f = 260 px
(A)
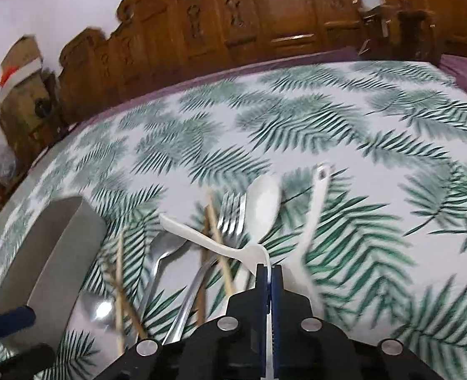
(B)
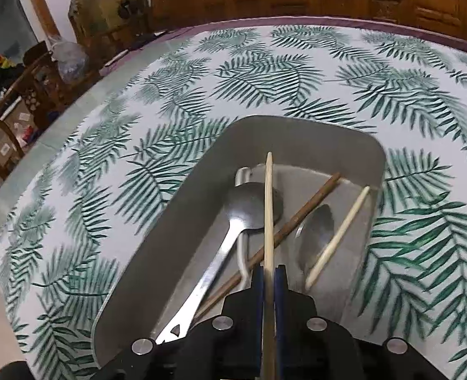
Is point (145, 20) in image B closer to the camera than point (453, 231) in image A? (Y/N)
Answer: N
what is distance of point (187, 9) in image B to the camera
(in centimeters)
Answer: 136.6
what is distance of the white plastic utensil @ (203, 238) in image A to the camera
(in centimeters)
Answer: 20.3
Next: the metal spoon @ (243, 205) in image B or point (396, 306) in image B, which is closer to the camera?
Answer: point (396, 306) in image B
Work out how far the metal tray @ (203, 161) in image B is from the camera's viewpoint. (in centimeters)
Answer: 18.7
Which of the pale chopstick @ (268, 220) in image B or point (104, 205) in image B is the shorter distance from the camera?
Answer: pale chopstick @ (268, 220) in image B
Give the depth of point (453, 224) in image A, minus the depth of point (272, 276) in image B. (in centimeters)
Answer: 3.7
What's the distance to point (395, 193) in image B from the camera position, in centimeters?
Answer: 18.1
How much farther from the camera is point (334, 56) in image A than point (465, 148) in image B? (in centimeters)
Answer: 74.8
